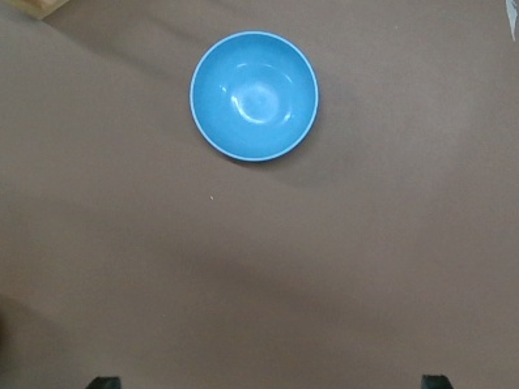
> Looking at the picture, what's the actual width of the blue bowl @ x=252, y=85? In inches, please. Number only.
5.3
